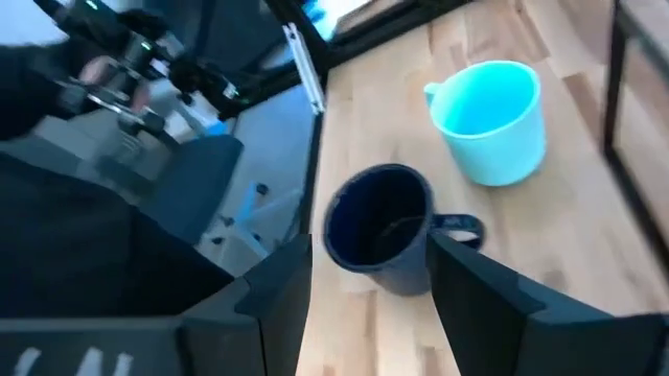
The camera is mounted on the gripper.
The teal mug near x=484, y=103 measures 78 mm across.
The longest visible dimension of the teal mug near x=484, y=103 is 113 mm.
